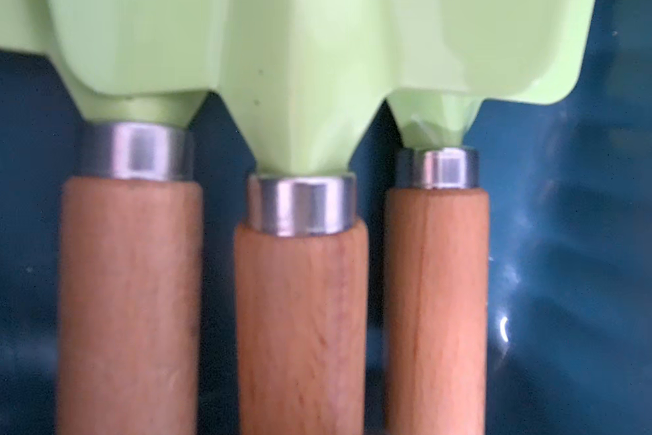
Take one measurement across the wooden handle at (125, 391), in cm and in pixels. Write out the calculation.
Real span ≈ 2.0 cm
Edges: (57, 390), (196, 393)
Apparent span = √((196 − 57)² + (393 − 390)²) = 139 px
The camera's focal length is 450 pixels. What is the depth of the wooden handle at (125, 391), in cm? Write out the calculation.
Distance from the camera = focal length × real span / apparent span = 450 × 2.0 / 139 = 6.5 cm
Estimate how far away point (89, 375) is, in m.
0.07
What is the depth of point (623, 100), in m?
0.10
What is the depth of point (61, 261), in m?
0.07
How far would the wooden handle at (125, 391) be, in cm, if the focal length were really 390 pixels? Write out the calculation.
Distance from the camera = focal length × real span / apparent span = 390 × 2.0 / 139 = 5.6 cm
